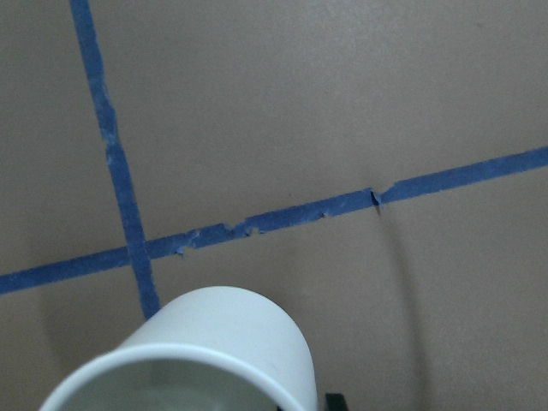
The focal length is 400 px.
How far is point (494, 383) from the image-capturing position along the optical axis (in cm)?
20.0

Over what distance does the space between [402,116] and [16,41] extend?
204 mm

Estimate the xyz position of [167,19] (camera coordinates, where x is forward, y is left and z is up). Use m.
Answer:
(0.205, 0.056, 0.096)

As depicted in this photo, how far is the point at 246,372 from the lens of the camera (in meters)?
0.135

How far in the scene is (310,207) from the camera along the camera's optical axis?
7.96 inches

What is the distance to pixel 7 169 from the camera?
8.03 inches

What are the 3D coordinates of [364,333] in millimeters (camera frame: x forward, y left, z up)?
(201, -45, -66)

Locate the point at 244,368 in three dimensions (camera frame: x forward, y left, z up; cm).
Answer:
(13.5, 1.0, -5.6)

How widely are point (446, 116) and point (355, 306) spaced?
10.8 centimetres

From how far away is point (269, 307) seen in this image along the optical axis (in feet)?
0.628

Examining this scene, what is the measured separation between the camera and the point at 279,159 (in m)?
0.203

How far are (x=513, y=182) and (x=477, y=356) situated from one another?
0.090 m

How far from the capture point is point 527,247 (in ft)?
0.659

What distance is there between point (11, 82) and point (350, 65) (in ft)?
0.577

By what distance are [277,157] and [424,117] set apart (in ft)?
0.255

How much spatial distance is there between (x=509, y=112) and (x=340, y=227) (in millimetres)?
105

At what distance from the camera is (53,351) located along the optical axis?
0.662ft

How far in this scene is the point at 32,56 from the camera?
0.672 feet
